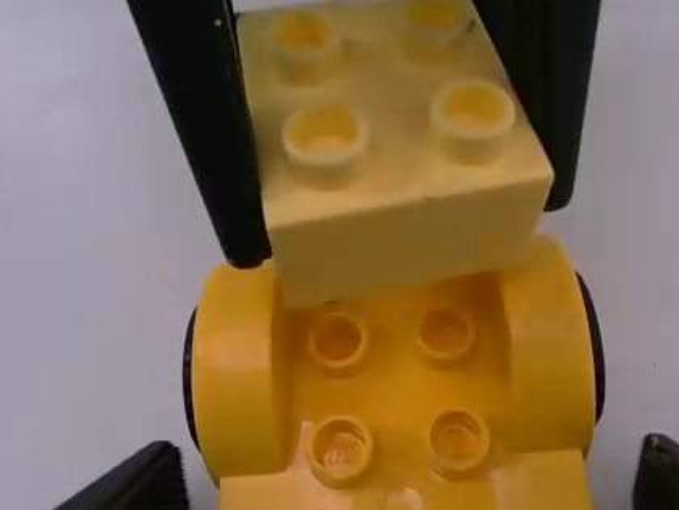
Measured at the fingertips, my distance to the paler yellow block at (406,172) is 50 mm.
